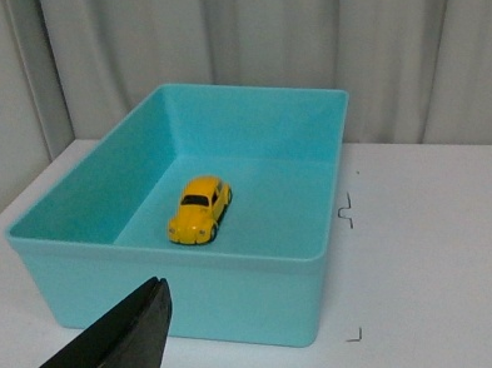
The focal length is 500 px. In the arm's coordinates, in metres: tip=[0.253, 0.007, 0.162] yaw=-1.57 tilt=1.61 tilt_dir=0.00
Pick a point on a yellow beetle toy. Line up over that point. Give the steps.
Yellow beetle toy: pixel (200, 210)
Going straight down, the gripper lands: below the picture
Offset right in the picture ≈ -0.118 m
Offset up in the picture ≈ 0.339 m
Picture right, in the arm's axes = (cos(yaw), sin(yaw)) = (cos(-1.57), sin(-1.57)) = (0.001, -1.000)
Picture up, in the arm's axes = (-sin(yaw), cos(yaw)) = (1.000, 0.001)
Move = offset right * picture right + offset up * picture up = -0.118 * (0.001, -1.000) + 0.339 * (1.000, 0.001) = (0.339, 0.118) m
New position = tip + move = (0.253, 0.007) + (0.339, 0.118) = (0.592, 0.125) m
Length of the move = sqrt(0.339^2 + 0.118^2) = 0.359 m
Already lined up (within 0.02 m)? 0.359 >= 0.02, so no
